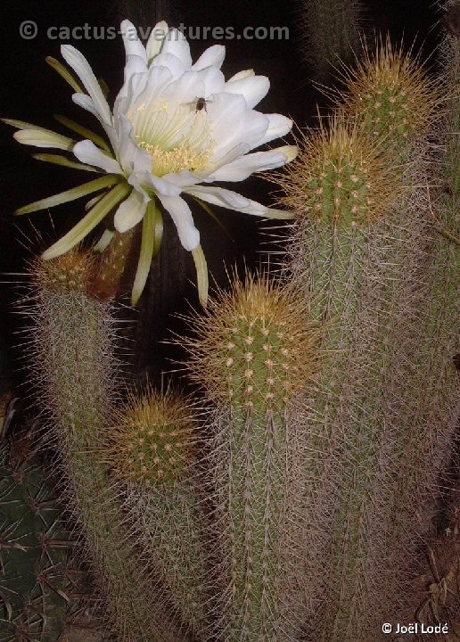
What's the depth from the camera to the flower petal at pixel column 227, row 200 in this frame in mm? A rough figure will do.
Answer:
~548 mm
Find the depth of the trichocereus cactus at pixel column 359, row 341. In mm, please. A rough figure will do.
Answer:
~653 mm
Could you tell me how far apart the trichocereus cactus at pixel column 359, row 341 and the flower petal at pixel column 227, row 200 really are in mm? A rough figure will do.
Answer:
~158 mm
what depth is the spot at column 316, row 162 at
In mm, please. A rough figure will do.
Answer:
~607 mm
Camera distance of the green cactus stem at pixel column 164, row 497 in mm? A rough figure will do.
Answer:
~679 mm
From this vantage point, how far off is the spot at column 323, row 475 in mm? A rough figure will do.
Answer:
~681 mm
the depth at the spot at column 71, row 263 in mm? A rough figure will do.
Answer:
~674 mm
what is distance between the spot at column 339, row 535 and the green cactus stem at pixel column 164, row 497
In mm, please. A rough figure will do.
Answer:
~147 mm
